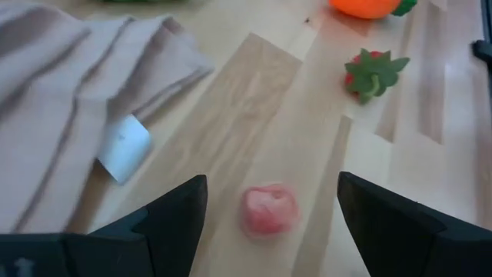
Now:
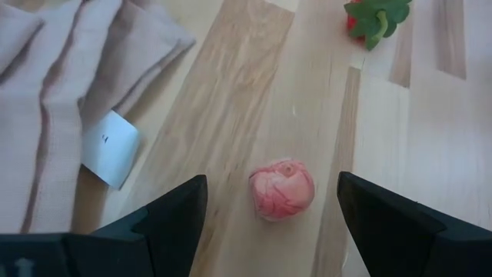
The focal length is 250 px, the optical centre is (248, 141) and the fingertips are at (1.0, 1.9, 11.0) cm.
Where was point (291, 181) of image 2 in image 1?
[279, 203]
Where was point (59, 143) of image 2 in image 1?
[82, 134]
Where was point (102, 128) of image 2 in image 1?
[120, 127]
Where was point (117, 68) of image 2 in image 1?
[142, 80]
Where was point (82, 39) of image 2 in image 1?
[121, 50]
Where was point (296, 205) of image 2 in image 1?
[281, 224]
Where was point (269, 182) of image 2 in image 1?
[260, 200]
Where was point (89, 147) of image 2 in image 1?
[105, 142]
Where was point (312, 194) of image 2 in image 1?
[296, 218]
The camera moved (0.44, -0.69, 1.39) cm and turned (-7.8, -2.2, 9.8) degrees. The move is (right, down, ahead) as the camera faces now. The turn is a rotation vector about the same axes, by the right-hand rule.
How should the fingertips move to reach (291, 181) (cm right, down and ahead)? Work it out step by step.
Match in image 1: (279, 203)
Lens distortion: small
Corrected for the turn = (279, 203) rotated by (7.8, 2.2, -9.8) degrees = (295, 161)
Disparity in y = 161 - 181 = -20 px
Pixels from centre = 161 - 141 = 20 px
Depth = (focal length * move down - pixels from centre * move ahead) / disparity = (250 * (-0.69) - 20 * 1.39) / (-20) = (-172.5 - 27.8) / (-20) = -200.3 / (-20) = 10.0 cm
Right of the camera = (x - centre x) * depth / focal length = (291 - 248) * 10.0 / 250 = 1.7 cm
Down from the camera = (y - centre y) * depth / focal length = (181 - 141) * 10.0 / 250 = 1.6 cm
Offset = (right, down, depth) - fingertips = (1.7, 1.6, 10.0) - (1.0, 1.9, 11.0) = (0.7, -0.3, -1.0) cm
Between the fingers? yes
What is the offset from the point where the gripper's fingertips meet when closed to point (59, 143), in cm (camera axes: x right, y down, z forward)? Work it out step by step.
Match in image 1: (82, 134)
Lens distortion: small
Corrected for the turn = (82, 134) rotated by (7.8, 2.2, -9.8) degrees = (93, 128)
Disparity in x = 93 - 59 = 34 px
Pixels from centre = 93 - 248 = -155 px
Depth = (focal length * move right - pixels from centre * move ahead) / disparity = (250 * 0.44 - (-155) * 1.39) / 34 = (110 - (-215.45)) / 34 = 325.45 / 34 = 9.6 cm
Right of the camera = (x - centre x) * depth / focal length = (59 - 248) * 9.6 / 250 = -7.3 cm
Down from the camera = (y - centre y) * depth / focal length = (143 - 141) * 9.6 / 250 = 0.1 cm
Offset = (right, down, depth) - fingertips = (-7.3, 0.1, 9.6) - (1.0, 1.9, 11.0) = (-8.3, -1.8, -1.4) cm
Between the fingers? no
